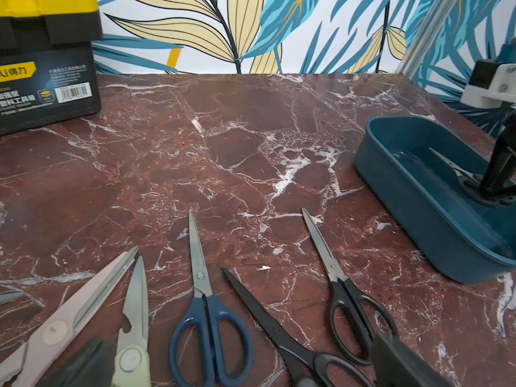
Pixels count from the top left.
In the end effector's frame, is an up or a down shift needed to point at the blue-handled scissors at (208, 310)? down
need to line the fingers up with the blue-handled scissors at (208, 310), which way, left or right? left
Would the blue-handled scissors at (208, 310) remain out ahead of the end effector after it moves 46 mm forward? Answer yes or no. yes
